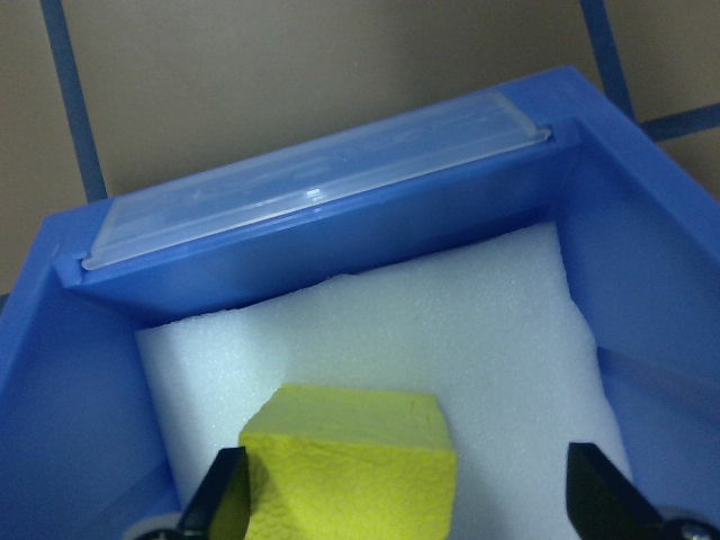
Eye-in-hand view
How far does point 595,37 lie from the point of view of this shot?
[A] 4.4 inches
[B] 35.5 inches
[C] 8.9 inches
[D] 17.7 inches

[C]

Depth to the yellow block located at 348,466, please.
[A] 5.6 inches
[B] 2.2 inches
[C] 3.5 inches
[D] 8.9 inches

[A]

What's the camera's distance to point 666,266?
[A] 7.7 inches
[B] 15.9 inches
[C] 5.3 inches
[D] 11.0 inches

[C]

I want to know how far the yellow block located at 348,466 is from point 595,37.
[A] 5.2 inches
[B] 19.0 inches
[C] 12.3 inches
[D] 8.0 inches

[D]

